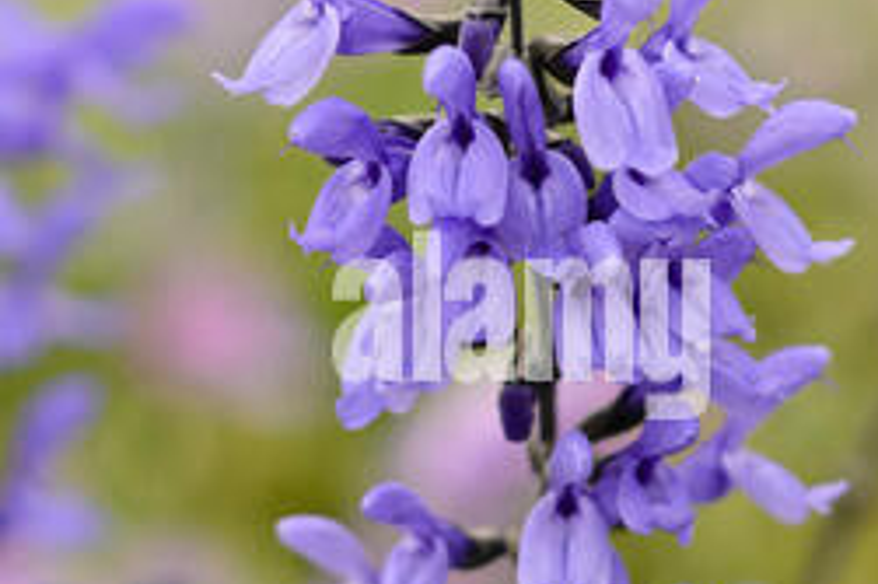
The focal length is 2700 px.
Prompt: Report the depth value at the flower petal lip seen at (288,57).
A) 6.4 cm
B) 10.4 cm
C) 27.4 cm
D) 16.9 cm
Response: C)

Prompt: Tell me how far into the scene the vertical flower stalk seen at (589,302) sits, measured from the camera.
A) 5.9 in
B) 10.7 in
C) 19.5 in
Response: B)

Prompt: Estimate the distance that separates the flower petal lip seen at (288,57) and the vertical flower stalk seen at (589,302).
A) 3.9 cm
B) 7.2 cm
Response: A)

